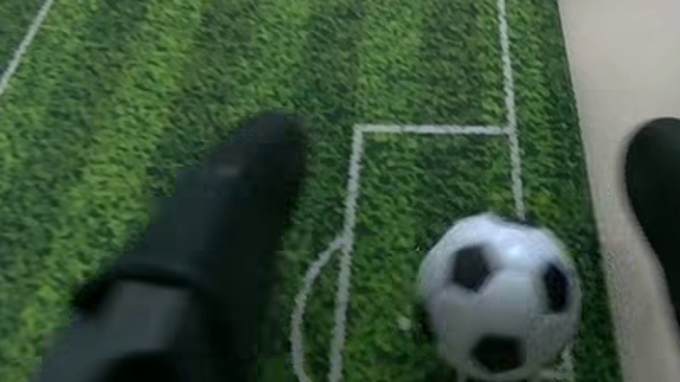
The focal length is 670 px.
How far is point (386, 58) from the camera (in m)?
0.156
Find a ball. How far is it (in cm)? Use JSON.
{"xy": [497, 297], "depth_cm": 9.4}
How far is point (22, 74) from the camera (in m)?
0.156
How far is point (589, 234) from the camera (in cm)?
12.3
